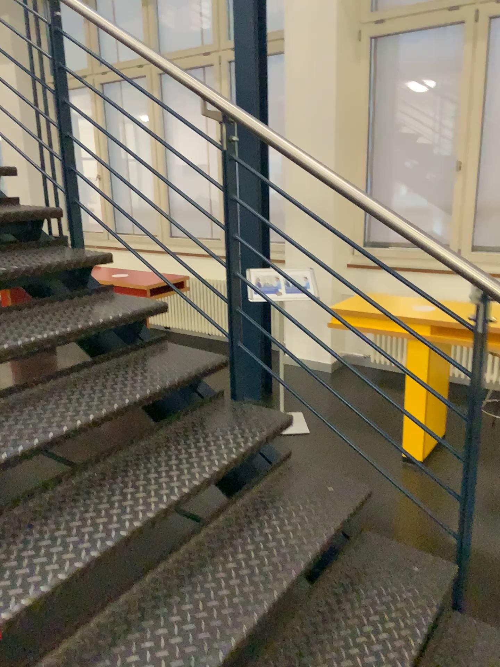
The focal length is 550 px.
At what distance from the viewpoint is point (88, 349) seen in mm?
2008

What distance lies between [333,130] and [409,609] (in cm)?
387

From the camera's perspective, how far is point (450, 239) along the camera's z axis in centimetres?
432

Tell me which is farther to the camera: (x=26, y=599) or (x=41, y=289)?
(x=41, y=289)

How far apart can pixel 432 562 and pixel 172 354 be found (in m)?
1.10

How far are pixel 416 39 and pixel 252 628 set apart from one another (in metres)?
4.33

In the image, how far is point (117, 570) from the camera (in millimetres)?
2332

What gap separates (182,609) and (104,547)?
0.76ft

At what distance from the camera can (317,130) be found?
4473mm

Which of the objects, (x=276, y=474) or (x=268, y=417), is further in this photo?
(x=268, y=417)

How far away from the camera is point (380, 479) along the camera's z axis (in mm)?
2945

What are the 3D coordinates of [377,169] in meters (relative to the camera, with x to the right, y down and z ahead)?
(1.08, -1.32, 4.66)

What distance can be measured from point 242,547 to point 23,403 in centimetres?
75

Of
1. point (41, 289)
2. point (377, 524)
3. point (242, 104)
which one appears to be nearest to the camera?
point (41, 289)

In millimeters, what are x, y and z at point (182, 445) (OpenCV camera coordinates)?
(-205, 368, 1704)

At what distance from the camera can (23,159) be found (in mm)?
2541

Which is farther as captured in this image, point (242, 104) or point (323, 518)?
point (242, 104)

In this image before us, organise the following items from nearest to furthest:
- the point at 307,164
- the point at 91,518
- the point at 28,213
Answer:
the point at 91,518 → the point at 307,164 → the point at 28,213

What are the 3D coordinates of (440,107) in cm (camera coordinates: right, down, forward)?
(147, -169, 426)

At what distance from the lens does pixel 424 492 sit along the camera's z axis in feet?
9.40

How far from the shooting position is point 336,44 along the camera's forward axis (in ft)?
14.4

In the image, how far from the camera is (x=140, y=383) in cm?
178

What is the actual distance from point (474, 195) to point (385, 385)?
1.59m
